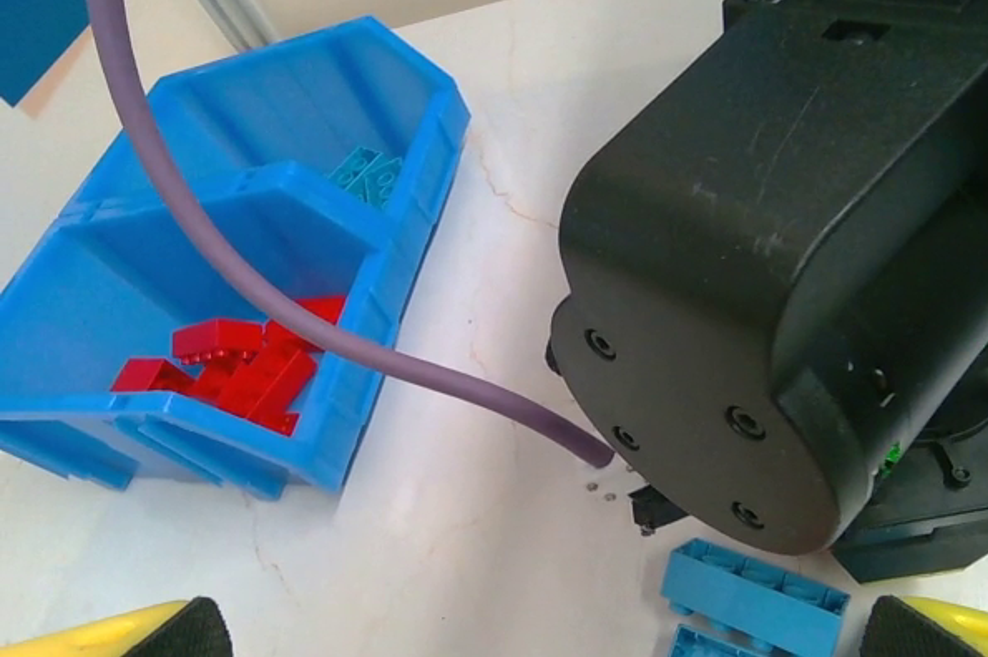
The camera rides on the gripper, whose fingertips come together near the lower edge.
Do I correct left or right to get aligned with the light blue lego @ column 791, row 614? Right
Do I correct left or right to get aligned with the red lego @ column 141, row 374? Left
Would the hand remain short of the red lego @ column 141, row 374 following a 10 centimetres forward move along its axis? Yes
What's the depth of the light blue lego @ column 791, row 614 in this frame? In centimeters, please. Say it as you would aloud. Twenty-three centimetres
